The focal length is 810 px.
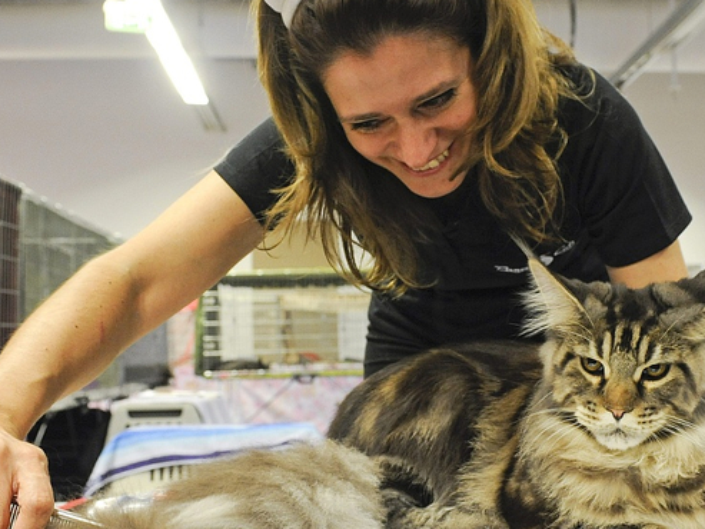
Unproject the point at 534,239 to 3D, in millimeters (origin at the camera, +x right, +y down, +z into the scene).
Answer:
(254, -35, 1122)

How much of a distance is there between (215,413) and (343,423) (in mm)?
2313

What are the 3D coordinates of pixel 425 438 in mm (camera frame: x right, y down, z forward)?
(84, 199, 923)

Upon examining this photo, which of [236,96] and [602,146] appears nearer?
[602,146]

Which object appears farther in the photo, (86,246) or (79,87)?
(79,87)

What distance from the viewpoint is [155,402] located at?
2996mm

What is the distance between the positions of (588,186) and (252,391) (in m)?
2.66

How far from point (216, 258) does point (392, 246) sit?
27 cm

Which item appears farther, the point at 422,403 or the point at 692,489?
the point at 422,403

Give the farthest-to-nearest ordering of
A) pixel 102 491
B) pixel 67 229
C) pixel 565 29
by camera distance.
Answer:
1. pixel 565 29
2. pixel 67 229
3. pixel 102 491

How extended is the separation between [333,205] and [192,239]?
0.21 metres

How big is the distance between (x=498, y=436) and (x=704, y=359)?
0.24 m

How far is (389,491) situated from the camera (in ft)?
2.81

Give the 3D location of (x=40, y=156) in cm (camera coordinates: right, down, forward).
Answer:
(-287, -100, 752)

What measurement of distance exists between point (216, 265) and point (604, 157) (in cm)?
58

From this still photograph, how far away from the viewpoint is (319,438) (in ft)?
3.30

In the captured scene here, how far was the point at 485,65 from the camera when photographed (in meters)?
1.01

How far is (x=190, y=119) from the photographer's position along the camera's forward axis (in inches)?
298

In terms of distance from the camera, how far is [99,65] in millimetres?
7710

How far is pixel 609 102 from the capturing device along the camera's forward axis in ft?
3.65

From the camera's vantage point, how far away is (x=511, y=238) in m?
1.13

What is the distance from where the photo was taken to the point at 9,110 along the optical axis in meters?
7.61

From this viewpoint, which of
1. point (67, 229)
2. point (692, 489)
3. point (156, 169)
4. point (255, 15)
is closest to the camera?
point (692, 489)
